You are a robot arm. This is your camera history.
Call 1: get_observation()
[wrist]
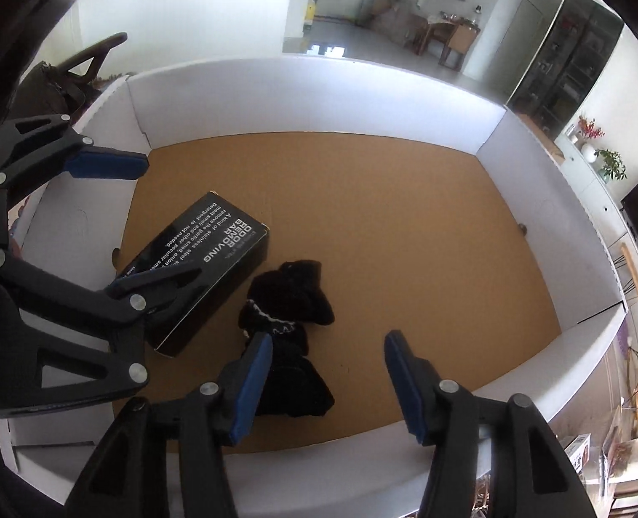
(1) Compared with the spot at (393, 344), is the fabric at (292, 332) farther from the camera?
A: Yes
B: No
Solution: A
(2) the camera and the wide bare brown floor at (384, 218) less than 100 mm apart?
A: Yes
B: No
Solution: B
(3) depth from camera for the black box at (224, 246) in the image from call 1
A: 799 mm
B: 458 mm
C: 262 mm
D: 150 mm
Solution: D
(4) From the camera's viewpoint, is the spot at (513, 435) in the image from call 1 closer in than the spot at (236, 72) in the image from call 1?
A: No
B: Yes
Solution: B
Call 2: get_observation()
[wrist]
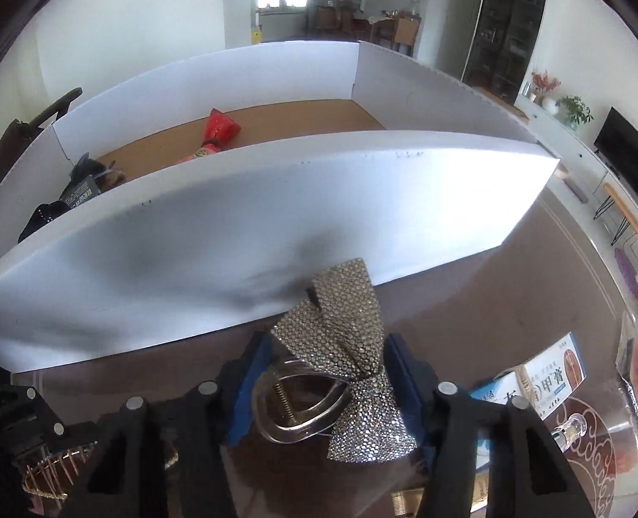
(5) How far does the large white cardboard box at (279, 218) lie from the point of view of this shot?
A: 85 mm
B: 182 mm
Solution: A
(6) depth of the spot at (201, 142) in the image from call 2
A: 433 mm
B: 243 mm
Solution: B
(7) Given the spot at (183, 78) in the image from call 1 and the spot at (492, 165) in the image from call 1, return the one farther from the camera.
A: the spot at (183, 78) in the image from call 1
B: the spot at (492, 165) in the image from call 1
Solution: B
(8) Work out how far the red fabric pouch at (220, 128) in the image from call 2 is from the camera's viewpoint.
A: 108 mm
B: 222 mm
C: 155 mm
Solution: B
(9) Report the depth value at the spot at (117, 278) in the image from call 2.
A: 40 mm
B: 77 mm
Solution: B
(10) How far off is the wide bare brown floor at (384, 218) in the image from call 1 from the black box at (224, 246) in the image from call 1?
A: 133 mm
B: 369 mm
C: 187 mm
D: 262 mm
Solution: A
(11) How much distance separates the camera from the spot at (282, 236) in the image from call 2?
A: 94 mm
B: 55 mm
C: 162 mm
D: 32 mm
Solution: A
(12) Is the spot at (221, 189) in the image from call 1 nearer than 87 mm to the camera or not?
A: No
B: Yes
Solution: A
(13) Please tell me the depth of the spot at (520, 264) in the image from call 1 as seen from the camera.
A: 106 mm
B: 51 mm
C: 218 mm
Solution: C
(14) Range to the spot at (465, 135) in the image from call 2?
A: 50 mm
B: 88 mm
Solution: B
